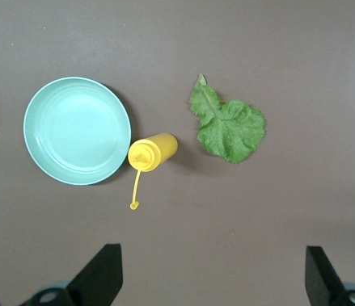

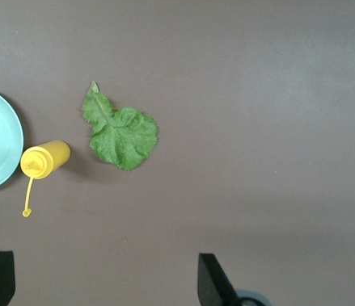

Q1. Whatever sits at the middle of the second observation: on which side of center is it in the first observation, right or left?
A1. right

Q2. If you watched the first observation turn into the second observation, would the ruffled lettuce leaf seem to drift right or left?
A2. left

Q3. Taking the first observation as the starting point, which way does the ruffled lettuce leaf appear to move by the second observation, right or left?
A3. left

